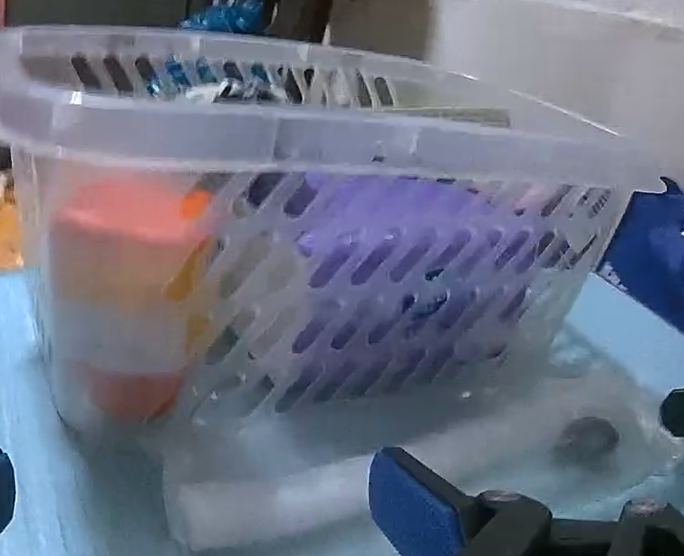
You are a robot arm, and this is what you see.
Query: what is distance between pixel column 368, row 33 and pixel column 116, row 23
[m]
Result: Looks like 1.388m.
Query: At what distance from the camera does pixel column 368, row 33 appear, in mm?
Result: I'd say 1507mm.
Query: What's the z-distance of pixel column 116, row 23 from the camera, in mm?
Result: 2433mm, roughly.
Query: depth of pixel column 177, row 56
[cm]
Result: It's 32.8cm away.
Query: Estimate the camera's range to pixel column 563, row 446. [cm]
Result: Somewhere near 29.4cm.
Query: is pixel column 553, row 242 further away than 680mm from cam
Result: no
